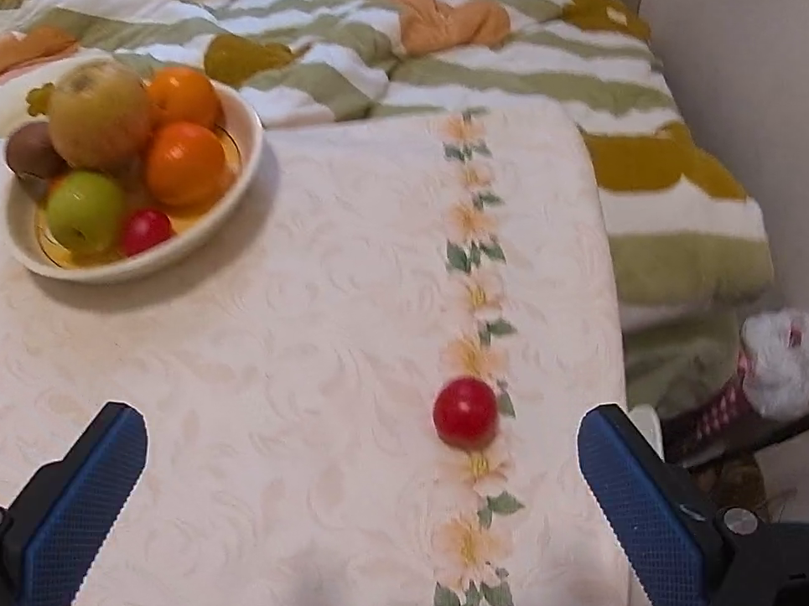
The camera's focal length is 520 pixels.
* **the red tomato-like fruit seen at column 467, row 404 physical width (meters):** 0.030
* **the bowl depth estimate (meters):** 0.309
